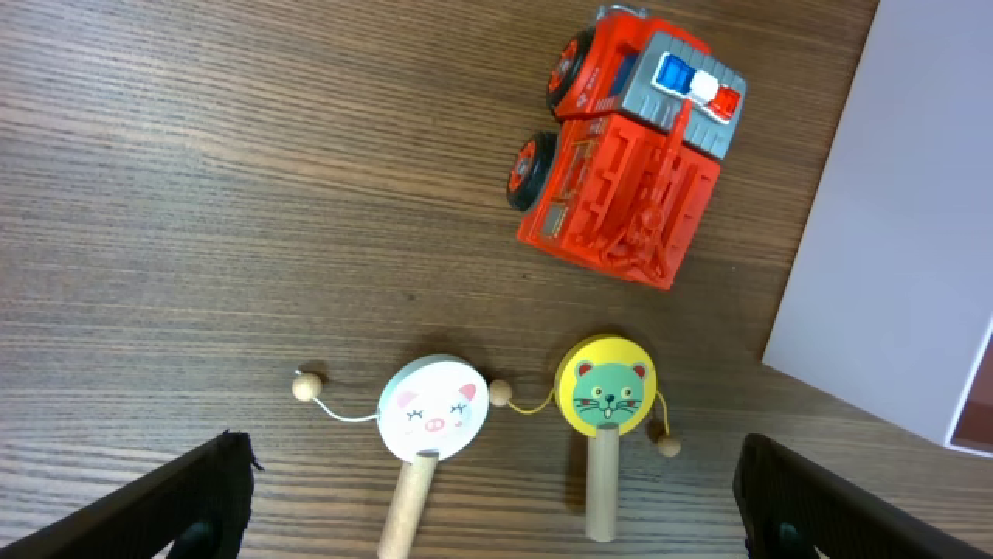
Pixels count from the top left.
[request] the white disc, width
[reply] roughly 0.048 metres
[request] Work out how far the white disc is from the camera's viewpoint.
[reply] roughly 0.213 metres
